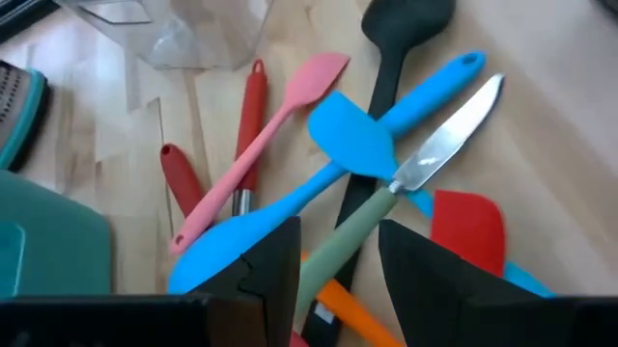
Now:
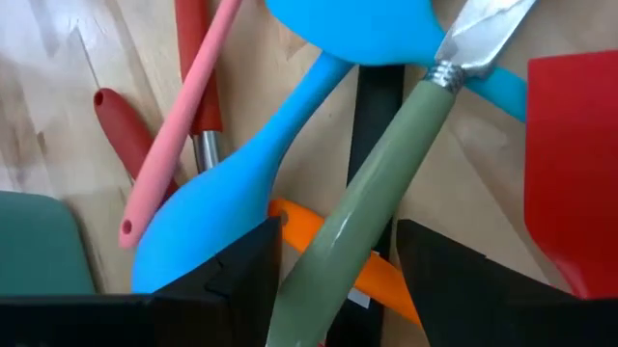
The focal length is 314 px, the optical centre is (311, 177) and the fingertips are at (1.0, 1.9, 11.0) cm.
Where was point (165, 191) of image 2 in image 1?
[209, 222]
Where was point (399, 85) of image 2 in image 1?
[372, 188]
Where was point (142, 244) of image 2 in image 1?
[187, 254]
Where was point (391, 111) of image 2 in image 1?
[364, 200]
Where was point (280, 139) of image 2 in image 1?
[294, 206]
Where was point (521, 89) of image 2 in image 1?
[427, 204]
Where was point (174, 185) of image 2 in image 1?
[214, 220]
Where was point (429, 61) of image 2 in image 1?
[389, 179]
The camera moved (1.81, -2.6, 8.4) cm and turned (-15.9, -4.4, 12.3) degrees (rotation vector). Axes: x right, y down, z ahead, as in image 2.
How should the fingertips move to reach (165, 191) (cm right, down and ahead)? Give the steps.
Same point in image 1: (209, 222)
Lens distortion: small
Corrected for the turn = (209, 222) rotated by (15.9, 4.4, -12.3) degrees = (238, 153)
Parallax in x = 238 - 165 = 73 px
Pixels from centre = 238 - 311 = -73 px
Depth = (focal length * move right - pixels from centre * move ahead) / parallax = (314 * 1.81 - (-73) * 8.4) / 73 = (568.34 - (-613.2)) / 73 = 1181.54 / 73 = 16.2 cm
Right of the camera = (x - centre x) * depth / focal length = (165 - 311) * 16.2 / 314 = -7.5 cm
Down from the camera = (y - centre y) * depth / focal length = (191 - 177) * 16.2 / 314 = 0.7 cm
From the fingertips = (right, down, depth) - fingertips = (-7.5, 0.7, 16.2) - (1.0, 1.9, 11.0) = (-8.5, -1.2, 5.2) cm
Is that point where the fingertips would close? no
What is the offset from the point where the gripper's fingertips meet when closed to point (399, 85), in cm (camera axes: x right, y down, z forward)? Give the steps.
Same point in image 1: (372, 188)
Lens distortion: small
Corrected for the turn = (372, 188) rotated by (15.9, 4.4, -12.3) degrees = (391, 82)
Parallax in x = 391 - 399 = -8 px, too small to triangulate
Depth by eye ~ 13.4 cm
Right of the camera = (x - centre x) * depth / focal length = (399 - 311) * 13.4 / 314 = 3.8 cm
Down from the camera = (y - centre y) * depth / focal length = (85 - 177) * 13.4 / 314 = -3.9 cm
From the fingertips = (right, down, depth) - fingertips = (3.8, -3.9, 13.4) - (1.0, 1.9, 11.0) = (2.8, -5.8, 2.4) cm
Is that point where the fingertips would close? no
